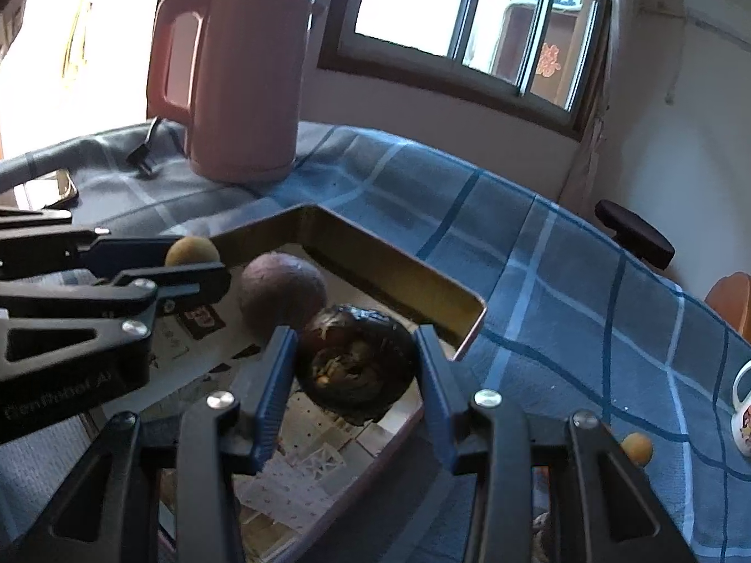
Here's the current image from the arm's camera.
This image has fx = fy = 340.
[request] the dark purple-brown fruit at column 356, row 358, width
(a) 7 centimetres
(b) 4 centimetres
[reply] (b) 4 centimetres
[request] For the log: distance between the dark purple-brown fruit at column 356, row 358 and the pink kettle at column 239, row 117?
(a) 31 centimetres
(b) 17 centimetres
[reply] (a) 31 centimetres
[request] Work out which of the dark purple-brown fruit at column 356, row 358 and the pink kettle is closer to the camera.
(a) the pink kettle
(b) the dark purple-brown fruit
[reply] (b) the dark purple-brown fruit
